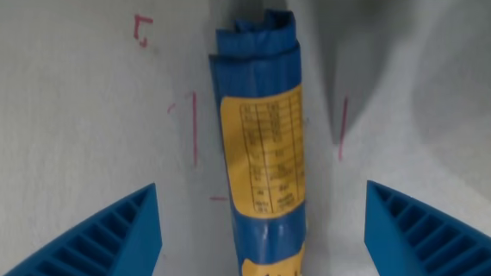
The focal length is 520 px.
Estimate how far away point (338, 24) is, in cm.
21.0
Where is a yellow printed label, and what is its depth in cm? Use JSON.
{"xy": [262, 128], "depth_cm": 19.0}
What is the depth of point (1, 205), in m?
0.24
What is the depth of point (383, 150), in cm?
23.3
